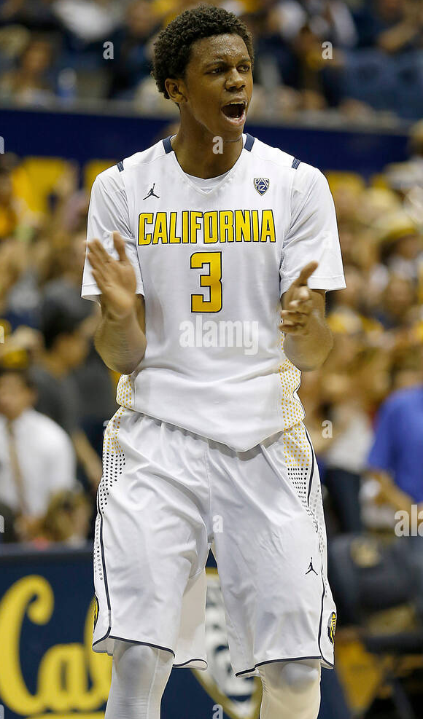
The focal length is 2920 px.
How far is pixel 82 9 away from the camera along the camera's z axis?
28077 millimetres

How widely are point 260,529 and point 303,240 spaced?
972 mm

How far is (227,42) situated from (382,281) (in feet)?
52.0

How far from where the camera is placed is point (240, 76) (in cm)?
901

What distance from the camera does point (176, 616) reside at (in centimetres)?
876

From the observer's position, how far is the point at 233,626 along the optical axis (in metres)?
9.04

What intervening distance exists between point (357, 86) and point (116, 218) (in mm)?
22521

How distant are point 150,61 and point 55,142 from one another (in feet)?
53.5

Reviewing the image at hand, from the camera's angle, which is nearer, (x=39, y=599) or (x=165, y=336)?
(x=165, y=336)

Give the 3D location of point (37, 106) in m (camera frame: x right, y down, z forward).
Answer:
(-1.52, -2.21, 25.48)

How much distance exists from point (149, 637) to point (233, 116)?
1.64m

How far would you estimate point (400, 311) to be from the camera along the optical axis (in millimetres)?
22857

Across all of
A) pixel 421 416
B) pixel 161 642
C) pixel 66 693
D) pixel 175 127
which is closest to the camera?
pixel 161 642

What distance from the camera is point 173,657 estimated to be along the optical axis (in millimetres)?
8857

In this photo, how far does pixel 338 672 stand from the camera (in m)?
17.5

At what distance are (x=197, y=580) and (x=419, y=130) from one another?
21.0 metres

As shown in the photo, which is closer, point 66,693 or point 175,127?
point 66,693

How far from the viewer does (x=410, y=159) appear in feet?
98.4

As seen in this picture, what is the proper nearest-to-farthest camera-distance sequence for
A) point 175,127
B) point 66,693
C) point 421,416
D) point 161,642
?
point 161,642 < point 66,693 < point 421,416 < point 175,127

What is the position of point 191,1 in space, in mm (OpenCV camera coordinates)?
(-197, -3512, 28622)

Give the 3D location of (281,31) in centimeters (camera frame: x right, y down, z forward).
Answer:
(73, -342, 3038)

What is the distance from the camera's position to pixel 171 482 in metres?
8.87

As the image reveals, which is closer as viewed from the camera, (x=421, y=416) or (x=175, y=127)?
(x=421, y=416)
